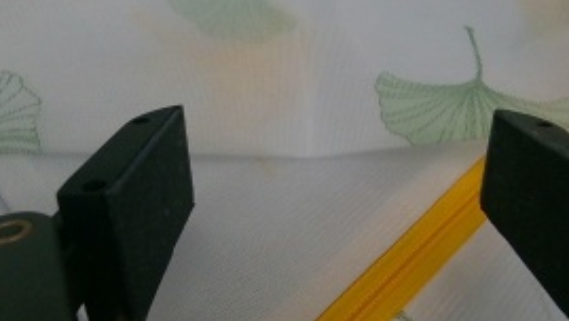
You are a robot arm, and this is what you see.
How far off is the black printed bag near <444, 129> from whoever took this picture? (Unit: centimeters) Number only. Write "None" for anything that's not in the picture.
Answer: None
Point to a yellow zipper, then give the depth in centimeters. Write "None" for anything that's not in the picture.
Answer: <388, 277>, 12.2 cm
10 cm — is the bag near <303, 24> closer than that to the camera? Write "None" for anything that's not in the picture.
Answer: no
